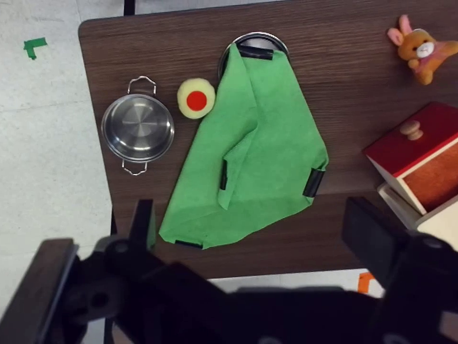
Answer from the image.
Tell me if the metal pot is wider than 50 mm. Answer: yes
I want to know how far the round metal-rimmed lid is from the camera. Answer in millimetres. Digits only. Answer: 479
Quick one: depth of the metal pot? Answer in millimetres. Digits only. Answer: 521
